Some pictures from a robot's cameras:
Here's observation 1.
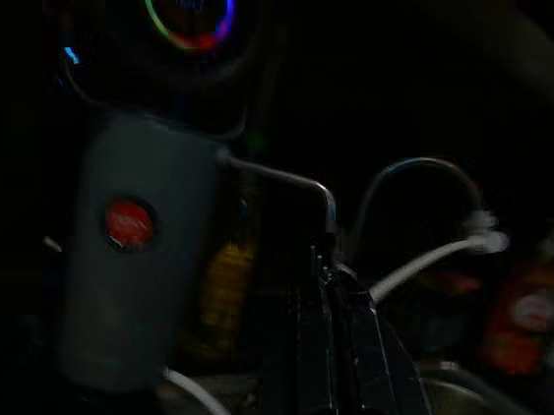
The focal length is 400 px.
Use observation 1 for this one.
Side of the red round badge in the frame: left.
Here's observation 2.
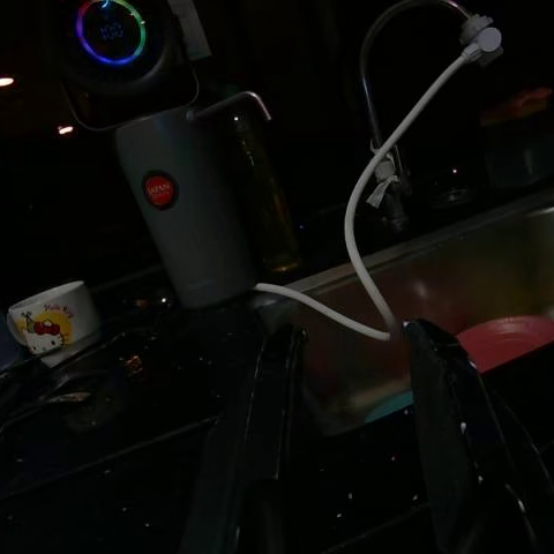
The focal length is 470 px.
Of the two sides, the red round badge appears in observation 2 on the left.
